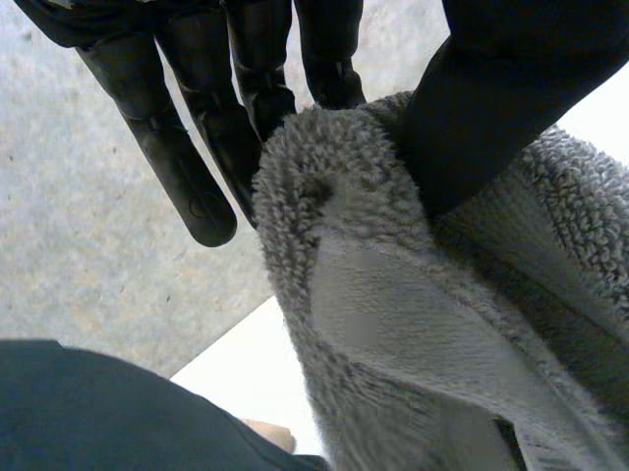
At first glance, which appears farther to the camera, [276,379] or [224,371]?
[224,371]

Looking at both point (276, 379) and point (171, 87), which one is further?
point (171, 87)

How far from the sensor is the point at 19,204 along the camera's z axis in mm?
507

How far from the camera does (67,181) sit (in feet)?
1.72

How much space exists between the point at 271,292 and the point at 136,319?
0.21 meters

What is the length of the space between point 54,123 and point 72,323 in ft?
0.91

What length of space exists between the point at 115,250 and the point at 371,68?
1.707 ft

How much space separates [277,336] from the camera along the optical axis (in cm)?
49.8

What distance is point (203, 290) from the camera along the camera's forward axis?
0.60 m

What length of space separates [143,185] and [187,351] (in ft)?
0.86

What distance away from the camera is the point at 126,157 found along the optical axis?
55.0cm

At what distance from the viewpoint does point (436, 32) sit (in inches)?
28.76

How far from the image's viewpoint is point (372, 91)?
0.69 m

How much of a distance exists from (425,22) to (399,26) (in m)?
0.06

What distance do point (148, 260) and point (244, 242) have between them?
0.14m

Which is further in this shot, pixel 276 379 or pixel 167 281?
pixel 167 281

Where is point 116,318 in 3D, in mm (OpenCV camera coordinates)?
(-290, 116, 559)

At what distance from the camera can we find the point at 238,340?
55.9cm

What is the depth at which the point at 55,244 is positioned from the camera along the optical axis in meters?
0.53

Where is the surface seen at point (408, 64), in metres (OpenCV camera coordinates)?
(0.172, -0.325, 0.713)

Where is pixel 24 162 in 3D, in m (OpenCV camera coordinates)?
(-0.385, -0.101, 0.506)
